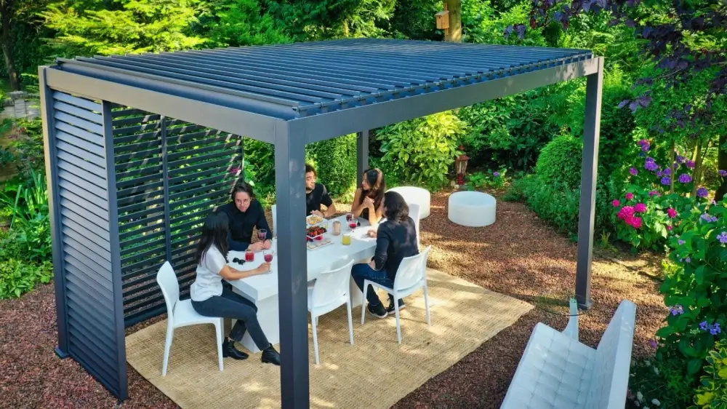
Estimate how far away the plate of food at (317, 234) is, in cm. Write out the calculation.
Edge pixels: (306, 232), (326, 232)
True size ≈ 19.8 cm
Size in pixels = 326 - 306 = 20 px
Focal length ≈ 700 px
Distance = focal length · true size / size in pixels = 700 · 19.8 / 20 = 693.0 cm
